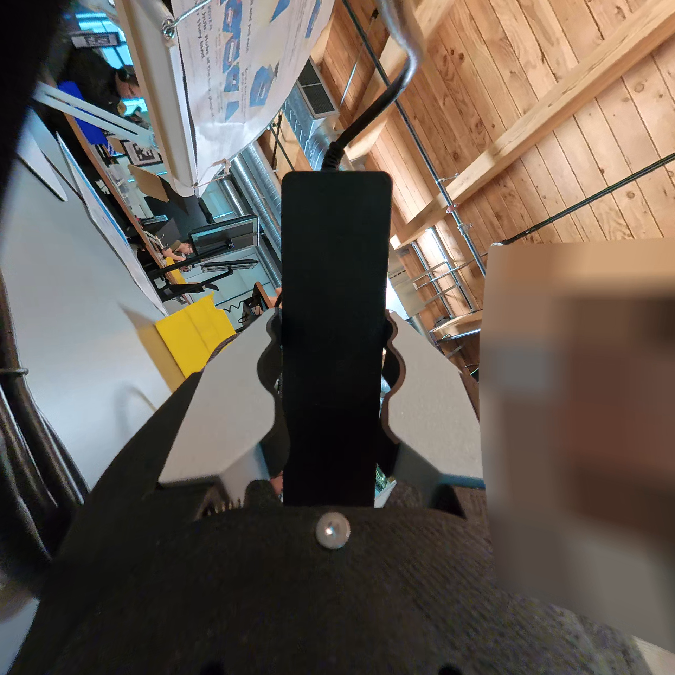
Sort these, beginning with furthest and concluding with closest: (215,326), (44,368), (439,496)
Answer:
(215,326), (44,368), (439,496)

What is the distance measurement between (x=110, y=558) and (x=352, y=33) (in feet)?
14.61

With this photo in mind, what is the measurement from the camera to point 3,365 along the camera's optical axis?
0.335ft

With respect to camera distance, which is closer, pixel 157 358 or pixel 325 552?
pixel 325 552

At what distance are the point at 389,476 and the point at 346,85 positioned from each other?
4.45 metres

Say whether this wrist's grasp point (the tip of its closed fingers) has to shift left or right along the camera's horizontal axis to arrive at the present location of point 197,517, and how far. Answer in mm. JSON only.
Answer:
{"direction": "left", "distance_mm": 27}

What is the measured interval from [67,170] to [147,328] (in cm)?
32.0

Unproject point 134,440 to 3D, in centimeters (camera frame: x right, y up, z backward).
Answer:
(-5.0, -2.5, -7.0)

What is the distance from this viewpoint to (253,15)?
0.27m

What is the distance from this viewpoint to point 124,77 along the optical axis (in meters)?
2.19

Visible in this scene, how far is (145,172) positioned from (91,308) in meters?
2.69

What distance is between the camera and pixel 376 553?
0.156ft

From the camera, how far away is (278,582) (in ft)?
0.14

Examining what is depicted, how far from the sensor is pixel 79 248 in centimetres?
28.6

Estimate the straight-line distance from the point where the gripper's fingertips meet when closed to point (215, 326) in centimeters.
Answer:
38.0

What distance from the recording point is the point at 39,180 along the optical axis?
0.28 metres

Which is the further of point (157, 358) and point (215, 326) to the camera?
point (215, 326)

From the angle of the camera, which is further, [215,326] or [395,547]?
[215,326]

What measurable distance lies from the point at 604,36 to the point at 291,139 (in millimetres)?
3974

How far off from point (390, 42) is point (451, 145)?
0.96 metres

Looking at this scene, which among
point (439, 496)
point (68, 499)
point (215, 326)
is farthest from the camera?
point (215, 326)

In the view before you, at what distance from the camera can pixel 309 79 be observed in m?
2.87

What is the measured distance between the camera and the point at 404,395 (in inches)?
3.29

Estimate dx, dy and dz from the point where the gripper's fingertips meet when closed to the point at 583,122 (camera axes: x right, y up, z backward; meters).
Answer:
(1.654, 1.432, -1.755)

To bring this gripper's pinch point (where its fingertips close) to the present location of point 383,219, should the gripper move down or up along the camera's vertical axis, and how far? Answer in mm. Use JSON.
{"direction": "up", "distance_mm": 33}

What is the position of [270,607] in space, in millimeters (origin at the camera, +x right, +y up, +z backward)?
(-10, -40, -42)

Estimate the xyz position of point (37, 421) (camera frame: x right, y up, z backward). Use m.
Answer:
(-0.111, -0.031, -0.105)
